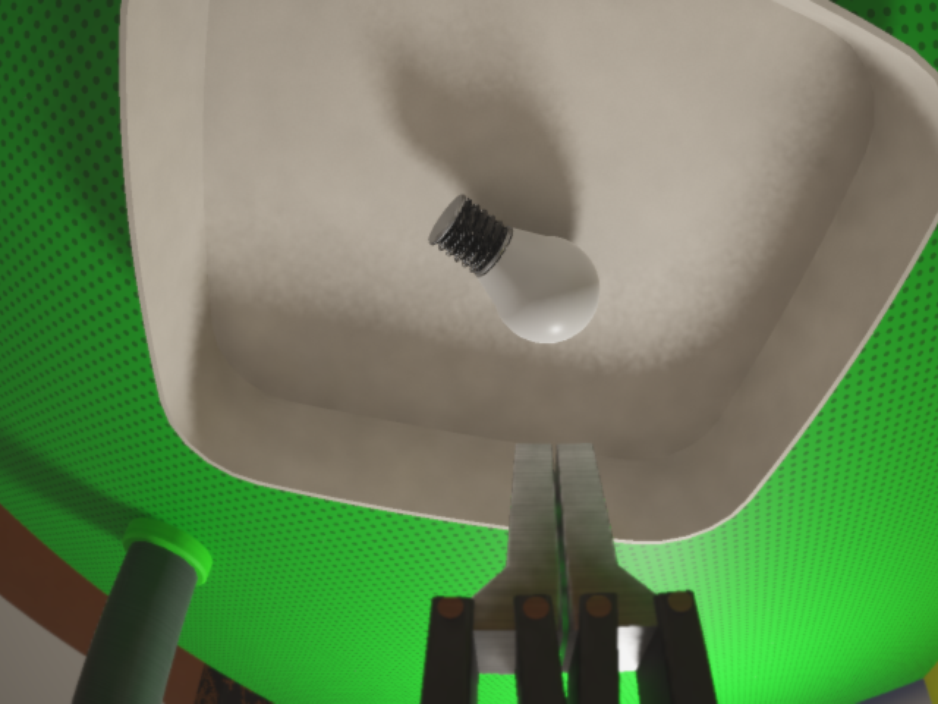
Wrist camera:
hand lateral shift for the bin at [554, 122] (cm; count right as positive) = 0.8
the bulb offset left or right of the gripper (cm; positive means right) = -0.5
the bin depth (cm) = 23.0
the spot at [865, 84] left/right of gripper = right
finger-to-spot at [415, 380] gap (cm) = 19.3
